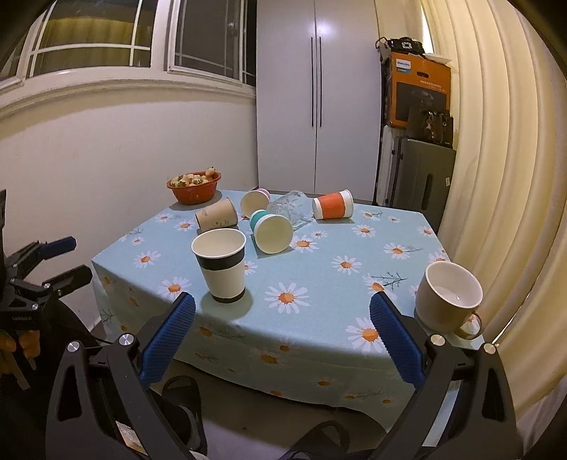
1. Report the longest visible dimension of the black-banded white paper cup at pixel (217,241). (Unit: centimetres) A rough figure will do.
My estimate is 11 cm.
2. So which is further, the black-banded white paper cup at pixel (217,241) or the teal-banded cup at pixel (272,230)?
Farther: the teal-banded cup
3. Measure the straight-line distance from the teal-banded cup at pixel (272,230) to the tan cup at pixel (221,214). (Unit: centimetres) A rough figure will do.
It's about 14 cm.
